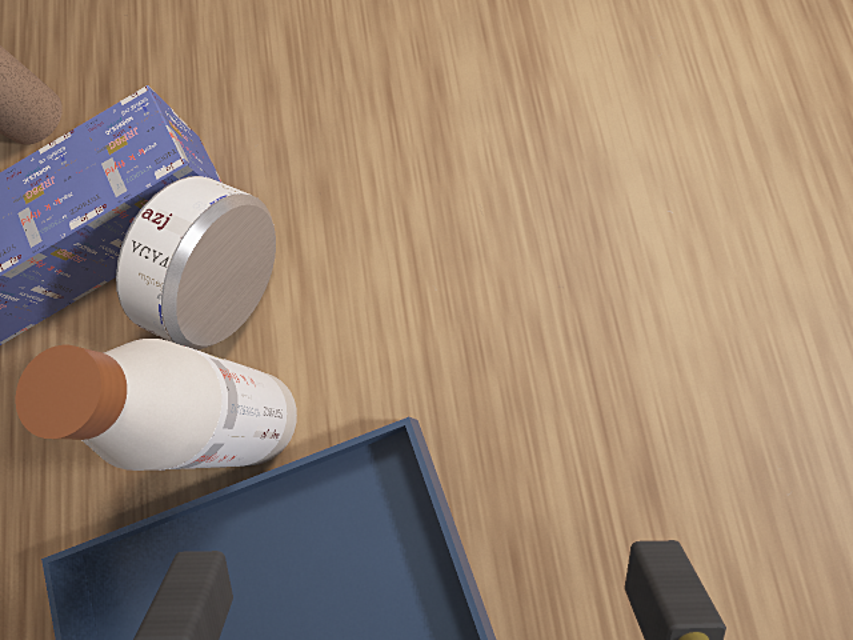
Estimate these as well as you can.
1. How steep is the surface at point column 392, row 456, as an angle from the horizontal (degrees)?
0
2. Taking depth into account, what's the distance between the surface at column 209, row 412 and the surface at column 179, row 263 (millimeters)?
74
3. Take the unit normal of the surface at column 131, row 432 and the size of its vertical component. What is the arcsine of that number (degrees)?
24
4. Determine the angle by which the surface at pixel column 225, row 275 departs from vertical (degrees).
0
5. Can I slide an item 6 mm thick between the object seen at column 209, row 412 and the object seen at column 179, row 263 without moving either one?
yes
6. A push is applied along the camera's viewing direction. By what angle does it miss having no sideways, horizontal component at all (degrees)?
15
